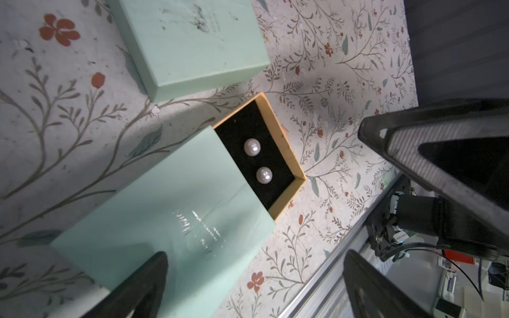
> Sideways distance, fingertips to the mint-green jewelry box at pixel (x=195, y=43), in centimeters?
Left 3.7 cm.
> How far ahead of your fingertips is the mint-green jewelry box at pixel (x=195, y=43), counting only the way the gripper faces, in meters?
About 0.070 m.
